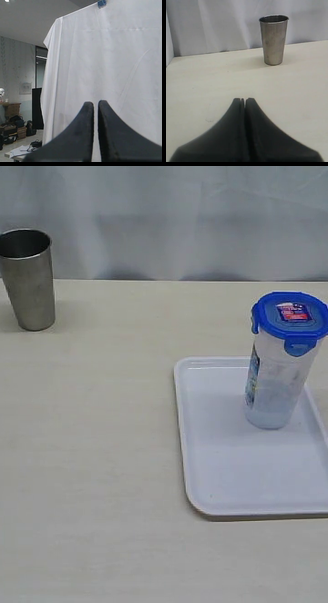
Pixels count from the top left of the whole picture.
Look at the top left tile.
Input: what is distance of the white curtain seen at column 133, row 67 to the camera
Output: Somewhere near 81.9 cm.
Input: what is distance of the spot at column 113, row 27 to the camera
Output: Somewhere near 91.1 cm.
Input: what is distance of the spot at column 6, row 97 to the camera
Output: Somewhere near 537.9 cm.
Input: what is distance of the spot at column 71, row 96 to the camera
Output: Somewhere near 105.7 cm.
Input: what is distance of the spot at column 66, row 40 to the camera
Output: Somewhere near 111.7 cm.
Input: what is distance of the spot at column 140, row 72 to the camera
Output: Somewhere near 79.7 cm.
